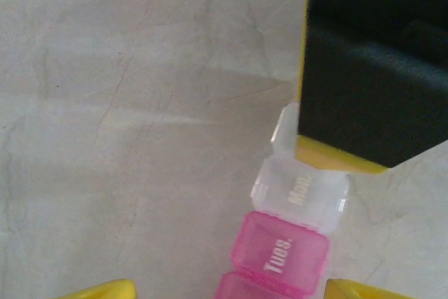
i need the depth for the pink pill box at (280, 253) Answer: 13.6 cm
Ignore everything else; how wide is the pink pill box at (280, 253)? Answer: 3.9 cm
